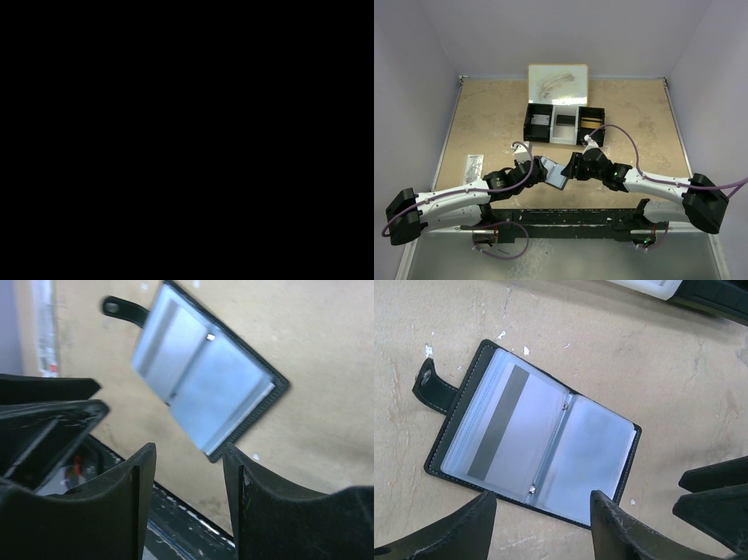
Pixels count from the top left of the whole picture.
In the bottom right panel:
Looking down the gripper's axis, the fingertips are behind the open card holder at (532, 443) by 2.6in.
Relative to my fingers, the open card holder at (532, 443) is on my left.
